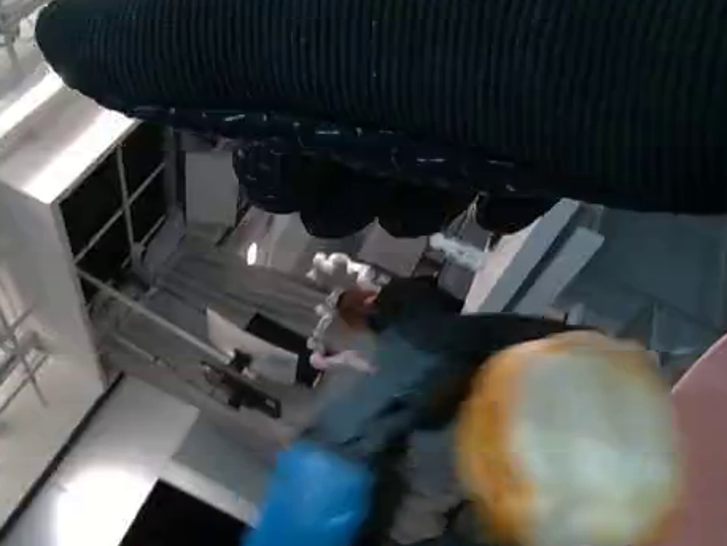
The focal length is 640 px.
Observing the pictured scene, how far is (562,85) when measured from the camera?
0.08 m

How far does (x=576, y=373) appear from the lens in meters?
0.14

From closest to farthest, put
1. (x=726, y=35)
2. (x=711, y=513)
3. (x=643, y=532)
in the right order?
(x=726, y=35) → (x=643, y=532) → (x=711, y=513)

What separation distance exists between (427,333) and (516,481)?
4.4 cm

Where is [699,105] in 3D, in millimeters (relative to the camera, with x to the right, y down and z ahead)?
(37, -18, 73)

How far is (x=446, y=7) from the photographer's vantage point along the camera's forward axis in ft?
0.26

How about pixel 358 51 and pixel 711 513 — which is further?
pixel 711 513

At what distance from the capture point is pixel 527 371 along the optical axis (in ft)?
0.45

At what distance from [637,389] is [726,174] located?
0.240 ft

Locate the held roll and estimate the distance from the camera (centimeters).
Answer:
(567, 444), 13.2 centimeters

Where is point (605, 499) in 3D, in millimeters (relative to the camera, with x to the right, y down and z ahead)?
(49, 46, 131)

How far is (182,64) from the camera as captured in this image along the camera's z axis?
8.7 centimetres

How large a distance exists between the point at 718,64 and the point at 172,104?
69 millimetres

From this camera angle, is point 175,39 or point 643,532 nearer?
point 175,39

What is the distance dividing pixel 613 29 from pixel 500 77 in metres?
0.01

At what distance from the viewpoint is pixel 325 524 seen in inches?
5.46

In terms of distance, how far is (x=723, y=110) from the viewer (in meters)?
0.07

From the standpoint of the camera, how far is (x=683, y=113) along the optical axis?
74mm
